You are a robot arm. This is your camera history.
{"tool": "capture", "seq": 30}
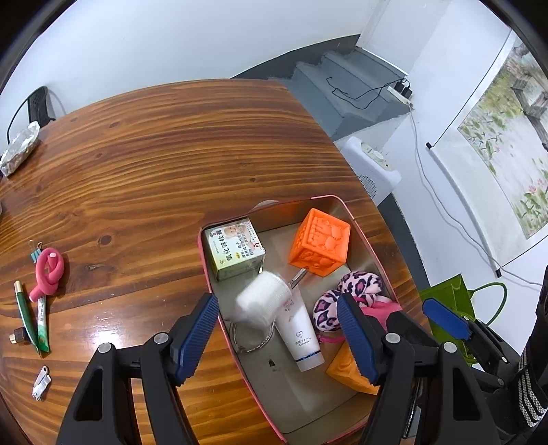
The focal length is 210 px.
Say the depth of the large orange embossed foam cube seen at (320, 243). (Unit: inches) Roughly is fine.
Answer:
approx. 9 inches
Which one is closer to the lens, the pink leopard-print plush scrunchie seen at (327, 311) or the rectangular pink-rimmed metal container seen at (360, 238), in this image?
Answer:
the pink leopard-print plush scrunchie
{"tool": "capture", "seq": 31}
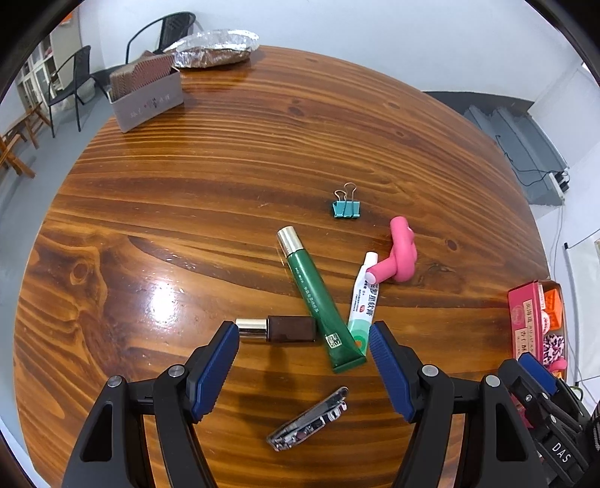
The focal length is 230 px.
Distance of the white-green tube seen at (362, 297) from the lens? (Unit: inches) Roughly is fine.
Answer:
approx. 7 inches
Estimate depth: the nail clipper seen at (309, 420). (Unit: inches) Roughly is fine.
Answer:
approx. 6 inches
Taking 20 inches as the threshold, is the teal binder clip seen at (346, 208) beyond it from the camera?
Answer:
no
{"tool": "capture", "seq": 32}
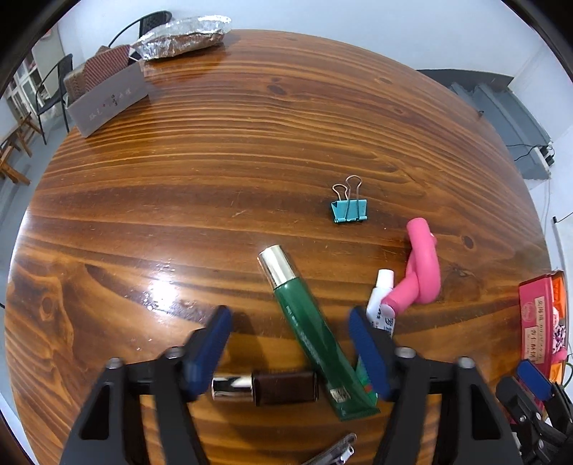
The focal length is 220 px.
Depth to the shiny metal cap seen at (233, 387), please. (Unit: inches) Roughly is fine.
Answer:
approx. 4 inches
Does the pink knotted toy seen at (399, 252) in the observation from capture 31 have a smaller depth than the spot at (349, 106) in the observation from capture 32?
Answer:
yes
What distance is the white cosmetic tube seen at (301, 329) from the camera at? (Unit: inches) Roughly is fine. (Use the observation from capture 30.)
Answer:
approx. 8 inches
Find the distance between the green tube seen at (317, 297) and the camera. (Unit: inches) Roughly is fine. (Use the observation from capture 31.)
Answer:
approx. 7 inches
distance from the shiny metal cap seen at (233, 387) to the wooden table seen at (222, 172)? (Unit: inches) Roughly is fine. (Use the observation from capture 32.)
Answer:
approx. 6 inches
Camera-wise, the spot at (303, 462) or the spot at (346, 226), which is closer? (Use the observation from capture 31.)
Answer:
the spot at (303, 462)
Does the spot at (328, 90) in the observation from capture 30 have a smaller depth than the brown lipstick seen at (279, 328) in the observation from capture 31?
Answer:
no
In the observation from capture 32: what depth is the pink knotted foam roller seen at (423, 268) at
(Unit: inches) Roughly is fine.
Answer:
approx. 5 inches
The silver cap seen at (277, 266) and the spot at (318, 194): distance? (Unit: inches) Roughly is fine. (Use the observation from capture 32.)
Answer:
approx. 3 inches
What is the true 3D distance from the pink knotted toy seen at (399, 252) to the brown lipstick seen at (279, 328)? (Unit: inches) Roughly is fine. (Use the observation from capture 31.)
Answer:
approx. 5 inches
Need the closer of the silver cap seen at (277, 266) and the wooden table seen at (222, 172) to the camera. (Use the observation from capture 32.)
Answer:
the silver cap
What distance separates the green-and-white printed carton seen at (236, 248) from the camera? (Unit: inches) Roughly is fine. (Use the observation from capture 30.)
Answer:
approx. 8 inches
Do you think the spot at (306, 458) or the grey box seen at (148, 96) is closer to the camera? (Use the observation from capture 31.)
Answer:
the spot at (306, 458)
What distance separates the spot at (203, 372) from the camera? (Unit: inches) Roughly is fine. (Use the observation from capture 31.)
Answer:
approx. 3 inches
